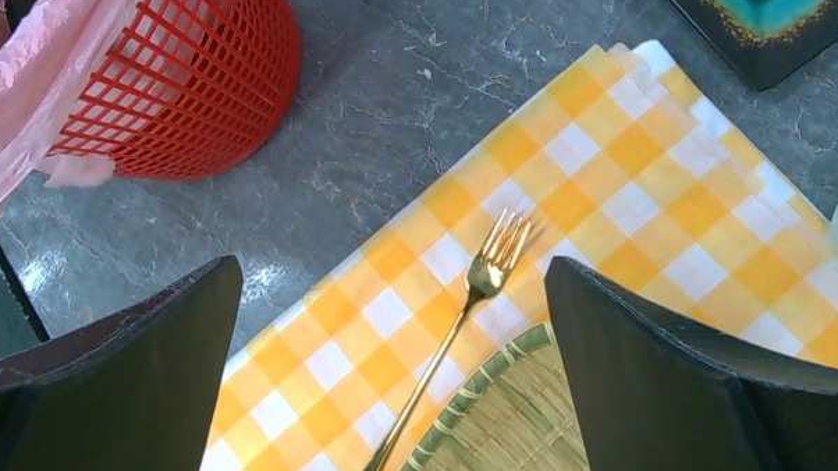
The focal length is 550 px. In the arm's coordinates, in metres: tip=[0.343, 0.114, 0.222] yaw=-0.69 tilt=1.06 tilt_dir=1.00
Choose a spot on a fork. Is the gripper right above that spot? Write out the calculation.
Fork: pixel (500, 254)
Where the gripper would land: (465, 287)
Offset right in the image ≈ 0.023 m
Offset up in the image ≈ 0.020 m
Image right, in the arm's axes = (cos(yaw), sin(yaw)) = (cos(-0.69), sin(-0.69)) = (0.771, -0.637)
Image up, in the arm's axes = (-sin(yaw), cos(yaw)) = (0.637, 0.771)
Move = offset right × image right + offset up × image up = 0.023 × (0.771, -0.637) + 0.020 × (0.637, 0.771) = (0.030, 0.001) m
Goal = tip + move = (0.343, 0.114) + (0.030, 0.001) = (0.373, 0.115) m
Length of the move = √(0.030² + 0.001²) = 0.030 m
Lined up (within 0.02 m)? 0.030 ≥ 0.02, so no
